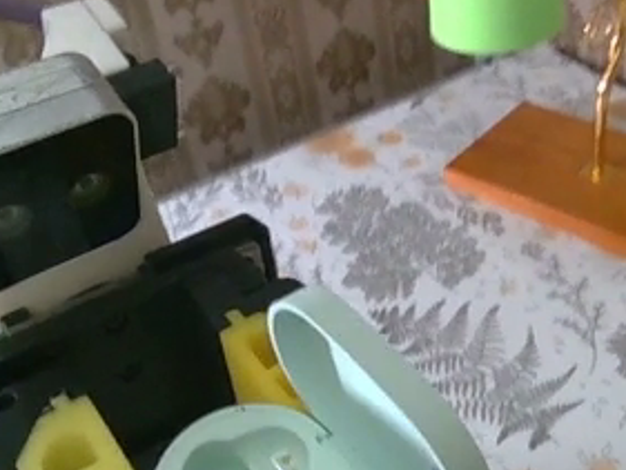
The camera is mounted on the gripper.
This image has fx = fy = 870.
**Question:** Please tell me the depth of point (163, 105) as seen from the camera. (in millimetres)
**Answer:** It's about 203 mm away.

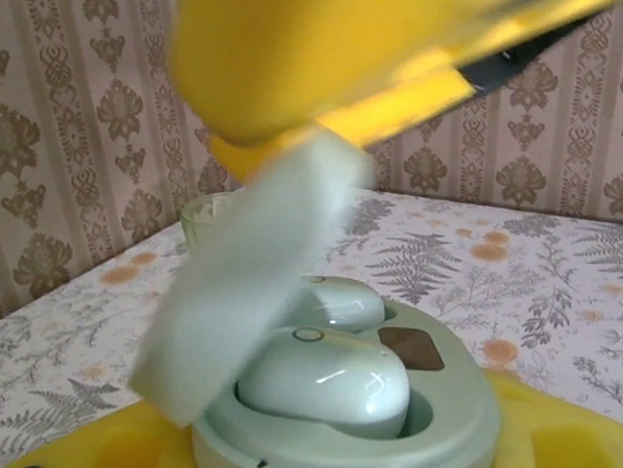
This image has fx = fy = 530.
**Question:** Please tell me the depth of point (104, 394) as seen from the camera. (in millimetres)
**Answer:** It's about 418 mm away.

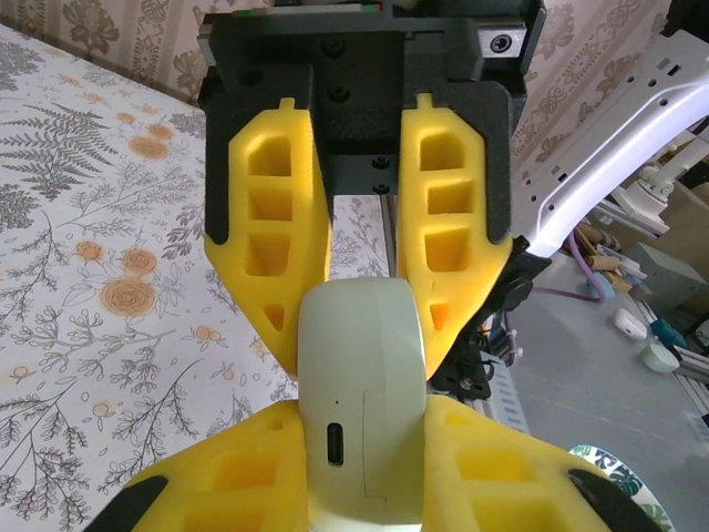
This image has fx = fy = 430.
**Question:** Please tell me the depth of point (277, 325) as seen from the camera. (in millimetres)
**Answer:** It's about 100 mm away.

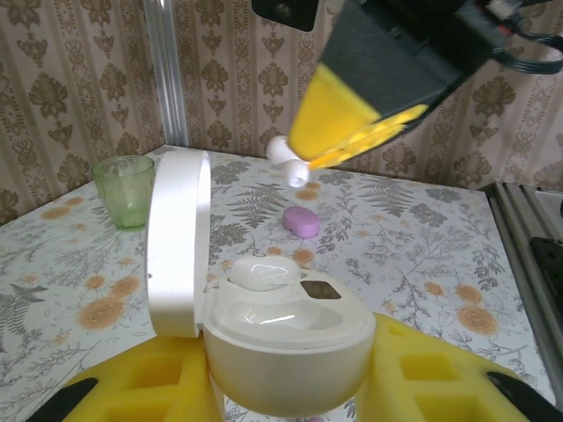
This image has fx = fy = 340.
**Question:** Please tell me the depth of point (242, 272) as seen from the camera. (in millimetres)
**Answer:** It's about 87 mm away.

